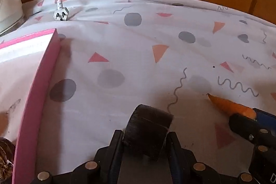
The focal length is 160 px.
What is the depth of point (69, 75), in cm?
16.6
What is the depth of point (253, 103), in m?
0.164
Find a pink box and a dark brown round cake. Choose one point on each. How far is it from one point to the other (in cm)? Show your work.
Pink box: at (37, 91), depth ≈ 12.1 cm
Dark brown round cake: at (148, 130), depth ≈ 10.2 cm
Offset across the image ≈ 10.1 cm
Depth offset = 12.1 - 10.2 = 1.9 cm
Total distance = √(offset across the image² + depth offset²) = √(10.1² + 1.9²) = 10.3 cm
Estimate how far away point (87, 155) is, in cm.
11.0
